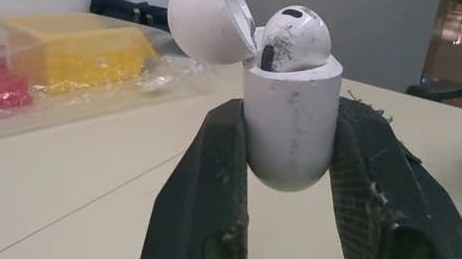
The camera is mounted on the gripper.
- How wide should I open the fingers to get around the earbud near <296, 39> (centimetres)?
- 1.4 centimetres
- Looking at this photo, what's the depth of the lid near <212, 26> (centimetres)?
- 7.4 centimetres
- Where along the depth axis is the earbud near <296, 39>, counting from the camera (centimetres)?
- 7.7 centimetres
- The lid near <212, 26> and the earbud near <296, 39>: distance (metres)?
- 0.017 metres
